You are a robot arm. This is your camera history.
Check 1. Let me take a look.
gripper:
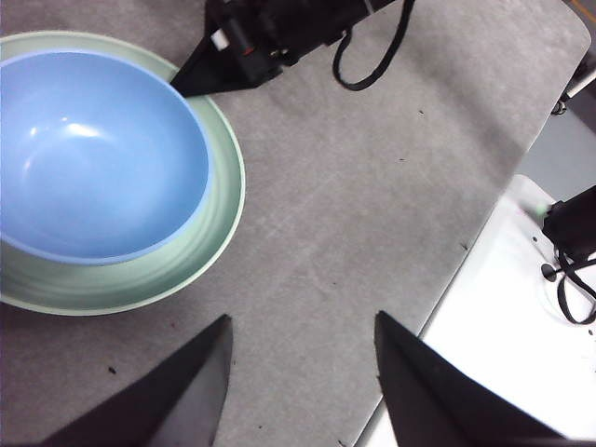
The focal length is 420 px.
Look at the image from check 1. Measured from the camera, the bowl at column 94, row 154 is 28.4 centimetres away.
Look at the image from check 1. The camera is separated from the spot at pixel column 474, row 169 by 47.0 centimetres.
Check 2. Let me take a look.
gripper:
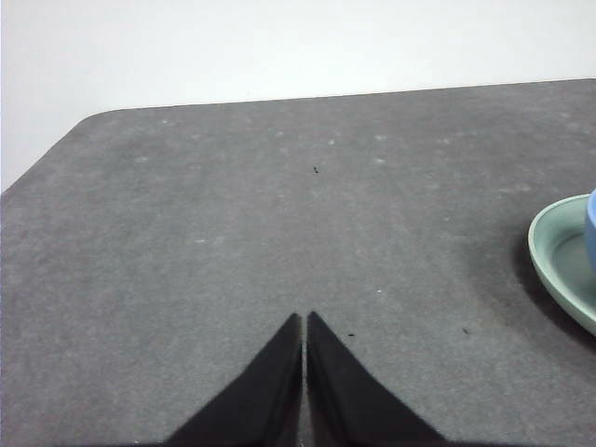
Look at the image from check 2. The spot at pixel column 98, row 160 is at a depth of 51.8 centimetres.
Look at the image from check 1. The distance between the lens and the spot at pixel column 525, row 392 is 36.9 centimetres.
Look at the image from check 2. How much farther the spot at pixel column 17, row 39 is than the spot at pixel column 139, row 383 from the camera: 36.7 centimetres.
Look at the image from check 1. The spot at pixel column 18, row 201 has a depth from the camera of 25.4 centimetres.
